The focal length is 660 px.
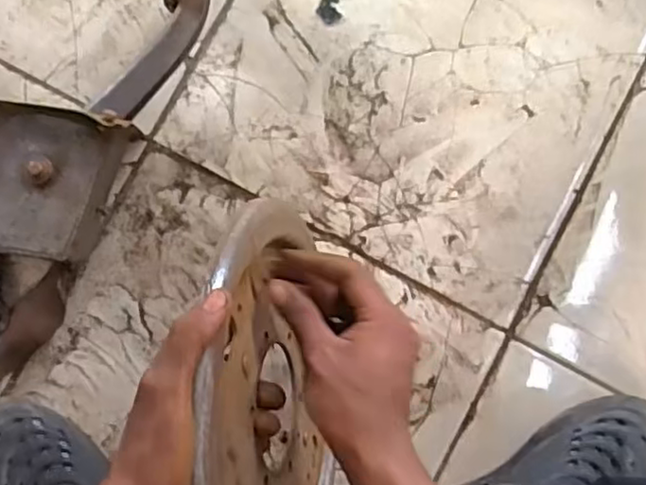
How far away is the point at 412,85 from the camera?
0.681 meters

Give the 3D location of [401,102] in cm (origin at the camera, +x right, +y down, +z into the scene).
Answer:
(7.6, -14.2, 67.8)

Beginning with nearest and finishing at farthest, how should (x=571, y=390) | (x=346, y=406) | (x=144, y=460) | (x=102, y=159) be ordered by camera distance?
1. (x=144, y=460)
2. (x=346, y=406)
3. (x=102, y=159)
4. (x=571, y=390)

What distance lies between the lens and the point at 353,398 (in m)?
0.408

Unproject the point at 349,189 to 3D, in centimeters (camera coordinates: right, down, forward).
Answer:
(2.4, -5.4, 66.8)

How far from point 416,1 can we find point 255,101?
19.4 cm

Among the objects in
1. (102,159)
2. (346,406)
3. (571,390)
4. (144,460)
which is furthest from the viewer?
(571,390)

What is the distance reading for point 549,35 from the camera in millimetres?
693

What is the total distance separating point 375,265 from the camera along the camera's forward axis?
0.664m

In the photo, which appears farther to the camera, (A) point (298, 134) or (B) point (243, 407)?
(A) point (298, 134)

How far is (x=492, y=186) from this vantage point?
68.0cm

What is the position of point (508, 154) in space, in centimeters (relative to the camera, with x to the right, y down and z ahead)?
(18.1, -8.8, 68.2)

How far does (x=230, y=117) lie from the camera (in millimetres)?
663

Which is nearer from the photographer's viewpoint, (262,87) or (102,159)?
(102,159)

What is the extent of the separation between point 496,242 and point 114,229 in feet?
1.250

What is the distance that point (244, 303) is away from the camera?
44.0 cm

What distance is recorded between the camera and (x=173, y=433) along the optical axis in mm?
330

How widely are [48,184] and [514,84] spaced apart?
0.466 m

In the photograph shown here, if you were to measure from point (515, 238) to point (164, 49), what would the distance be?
38.8cm

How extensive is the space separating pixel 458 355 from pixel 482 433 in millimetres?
75

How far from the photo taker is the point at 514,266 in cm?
67.6

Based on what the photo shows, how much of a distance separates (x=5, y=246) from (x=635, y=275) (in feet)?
1.976

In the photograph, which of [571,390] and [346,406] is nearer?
[346,406]
